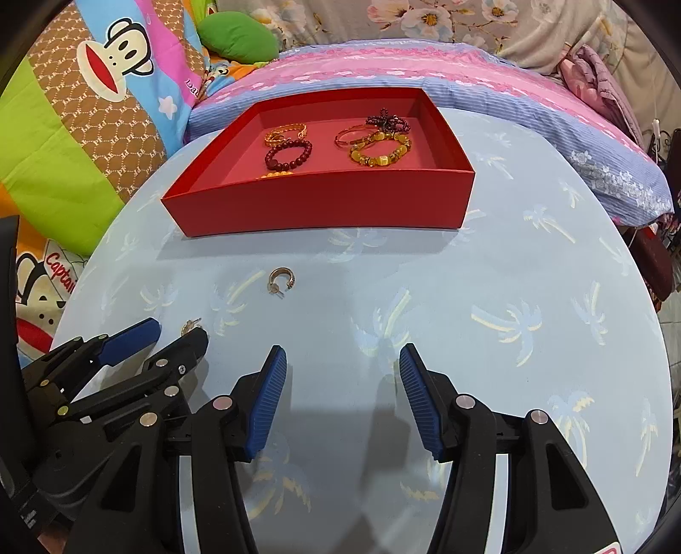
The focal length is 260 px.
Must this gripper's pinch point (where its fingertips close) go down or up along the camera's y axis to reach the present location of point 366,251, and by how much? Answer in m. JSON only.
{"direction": "up", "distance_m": 0.061}

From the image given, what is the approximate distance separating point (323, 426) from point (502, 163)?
298 mm

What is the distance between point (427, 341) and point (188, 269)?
0.191 m

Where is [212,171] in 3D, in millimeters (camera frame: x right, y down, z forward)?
(-140, -125, 241)

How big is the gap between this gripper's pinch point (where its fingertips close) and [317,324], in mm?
33

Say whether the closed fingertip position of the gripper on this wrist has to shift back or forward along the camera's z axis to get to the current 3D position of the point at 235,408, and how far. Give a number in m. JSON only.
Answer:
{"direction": "back", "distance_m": 0.057}

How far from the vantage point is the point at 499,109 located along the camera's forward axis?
0.328m

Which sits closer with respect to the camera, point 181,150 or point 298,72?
point 181,150

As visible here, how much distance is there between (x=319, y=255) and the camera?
0.183 meters

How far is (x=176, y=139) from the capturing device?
15.77 inches

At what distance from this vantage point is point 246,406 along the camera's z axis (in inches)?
3.01

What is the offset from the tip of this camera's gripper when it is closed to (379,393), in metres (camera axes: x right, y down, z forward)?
(0.018, 0.019, -0.001)

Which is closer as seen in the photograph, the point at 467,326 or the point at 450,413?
the point at 450,413

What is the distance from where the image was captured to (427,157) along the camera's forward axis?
0.240m

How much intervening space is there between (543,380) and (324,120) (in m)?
0.389

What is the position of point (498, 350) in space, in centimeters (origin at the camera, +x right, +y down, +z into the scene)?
(9.0, 3.7, 12.9)

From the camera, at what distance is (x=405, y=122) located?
0.901ft

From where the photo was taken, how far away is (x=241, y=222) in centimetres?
19.5

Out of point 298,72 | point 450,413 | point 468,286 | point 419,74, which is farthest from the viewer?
point 298,72

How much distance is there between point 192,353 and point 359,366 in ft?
0.308

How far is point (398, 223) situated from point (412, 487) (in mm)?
167

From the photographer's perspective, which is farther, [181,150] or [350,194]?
[181,150]

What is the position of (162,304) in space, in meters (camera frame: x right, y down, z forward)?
(-0.147, 0.014, 0.179)

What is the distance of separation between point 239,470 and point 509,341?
0.170m

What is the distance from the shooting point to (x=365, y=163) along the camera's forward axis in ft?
0.788

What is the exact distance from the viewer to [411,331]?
0.144 m

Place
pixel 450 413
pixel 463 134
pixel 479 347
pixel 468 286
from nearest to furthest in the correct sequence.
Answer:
pixel 450 413 → pixel 479 347 → pixel 468 286 → pixel 463 134
